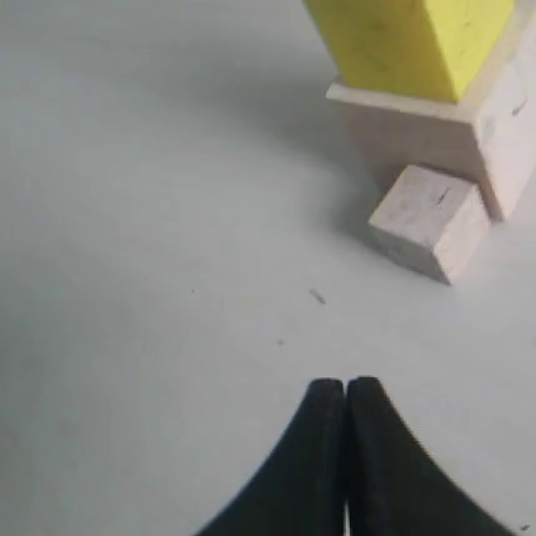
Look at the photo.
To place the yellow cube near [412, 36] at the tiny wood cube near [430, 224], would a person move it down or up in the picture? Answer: down
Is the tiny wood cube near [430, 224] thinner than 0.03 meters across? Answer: no
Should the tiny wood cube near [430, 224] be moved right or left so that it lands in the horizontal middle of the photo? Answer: left
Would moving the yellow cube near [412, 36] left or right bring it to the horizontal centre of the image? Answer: left
